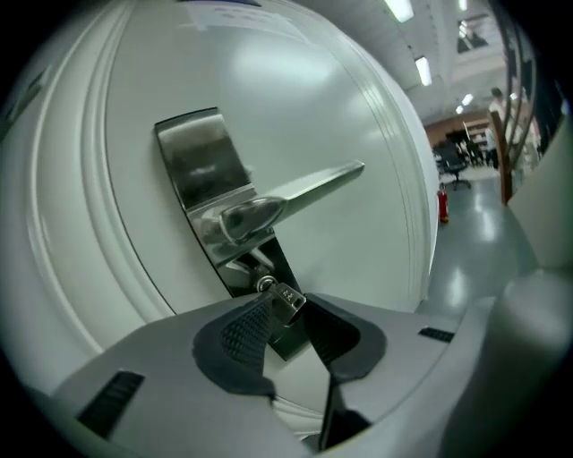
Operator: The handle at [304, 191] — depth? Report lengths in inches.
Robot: 3.3 in
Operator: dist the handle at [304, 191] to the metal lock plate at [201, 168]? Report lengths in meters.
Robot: 0.091 m
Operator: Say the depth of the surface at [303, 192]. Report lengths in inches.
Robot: 3.2 in
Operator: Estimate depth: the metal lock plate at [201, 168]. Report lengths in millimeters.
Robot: 100 mm
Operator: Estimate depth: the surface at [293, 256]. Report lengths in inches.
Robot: 6.2 in
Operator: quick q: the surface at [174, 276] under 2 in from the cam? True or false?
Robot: False
